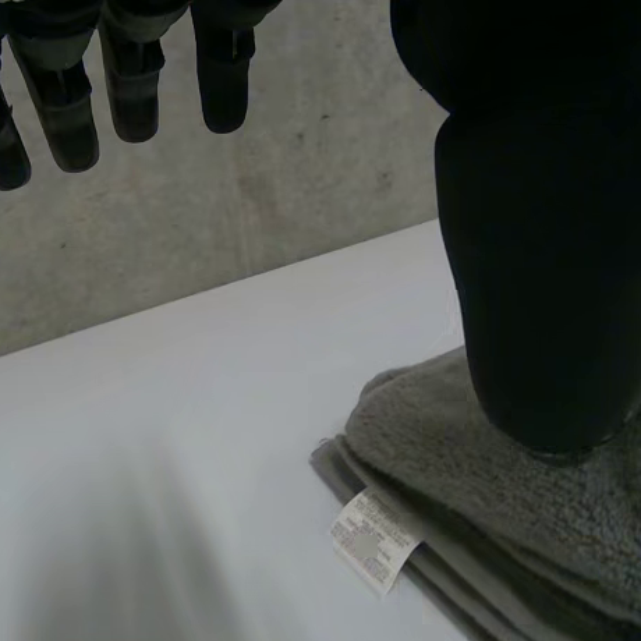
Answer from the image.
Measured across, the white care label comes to 41 millimetres.
